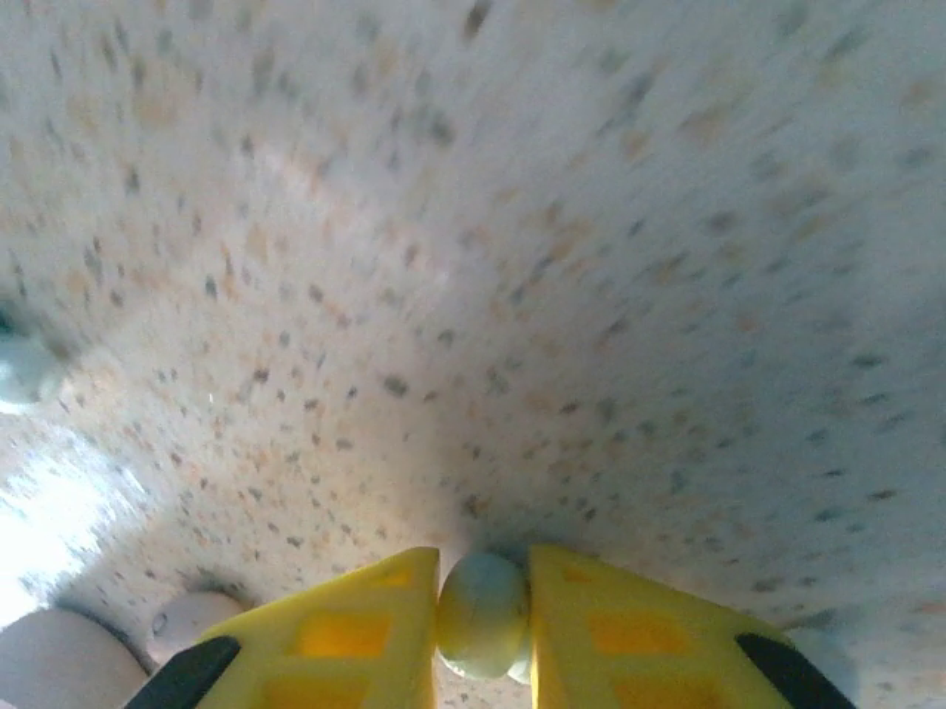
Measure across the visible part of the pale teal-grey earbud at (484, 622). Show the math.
Actual size ≈ 1.9 cm
Endpoints: (484, 551), (484, 678)
Size in pixels = 678 − 551 = 127 px
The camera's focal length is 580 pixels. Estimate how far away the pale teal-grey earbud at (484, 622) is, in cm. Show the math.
Distance from the camera = focal length × actual size ÷ size in pixels = 580 × 1.9 ÷ 127 = 8.7 cm
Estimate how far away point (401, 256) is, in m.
0.07
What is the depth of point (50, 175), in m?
0.08
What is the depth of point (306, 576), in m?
0.12
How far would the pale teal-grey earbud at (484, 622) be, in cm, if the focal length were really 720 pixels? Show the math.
Distance from the camera = focal length × actual size ÷ size in pixels = 720 × 1.9 ÷ 127 = 10.8 cm
